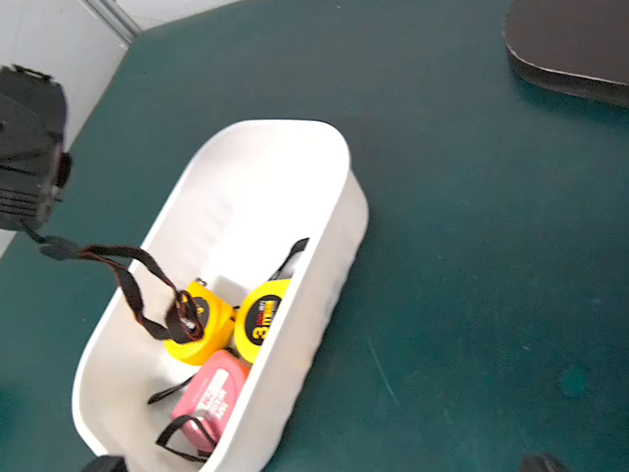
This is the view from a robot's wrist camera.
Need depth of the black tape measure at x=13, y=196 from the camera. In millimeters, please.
~171 mm

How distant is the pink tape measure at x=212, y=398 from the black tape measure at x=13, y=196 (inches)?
~6.9 in

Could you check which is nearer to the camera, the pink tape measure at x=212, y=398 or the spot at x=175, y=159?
the pink tape measure at x=212, y=398

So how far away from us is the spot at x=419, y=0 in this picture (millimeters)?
~434 mm

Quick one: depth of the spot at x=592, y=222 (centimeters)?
~24.8 cm

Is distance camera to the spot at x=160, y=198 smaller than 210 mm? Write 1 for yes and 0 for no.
0

